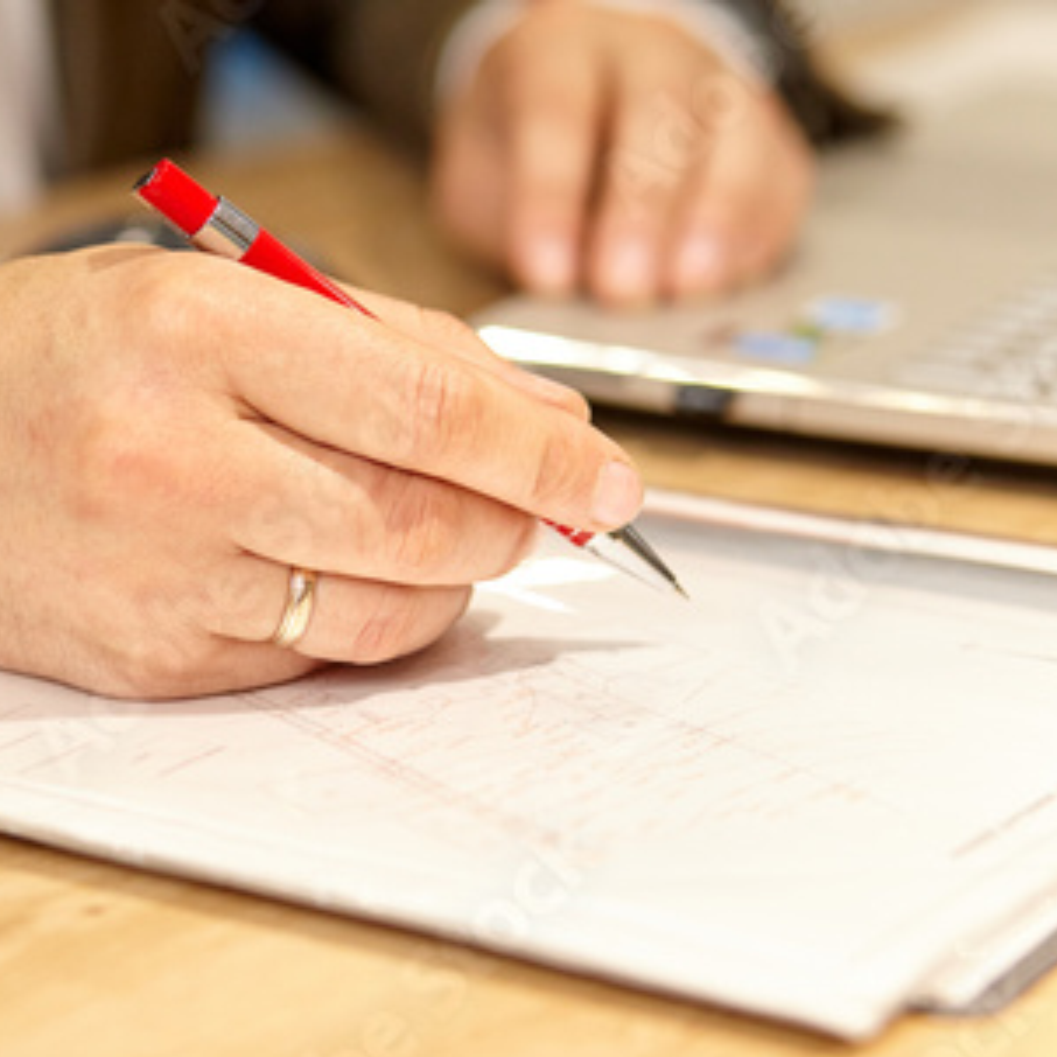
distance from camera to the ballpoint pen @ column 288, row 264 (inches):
21.7
